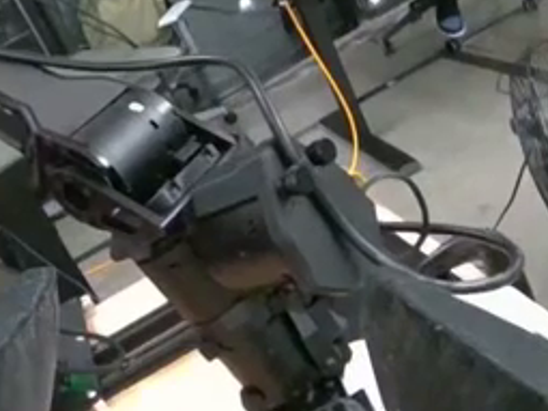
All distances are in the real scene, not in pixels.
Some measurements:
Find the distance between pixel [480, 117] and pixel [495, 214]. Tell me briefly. It's about 2.1 ft.
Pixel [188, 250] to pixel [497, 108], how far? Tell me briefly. Best guess: 8.4 ft.
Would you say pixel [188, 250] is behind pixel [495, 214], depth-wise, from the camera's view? No.
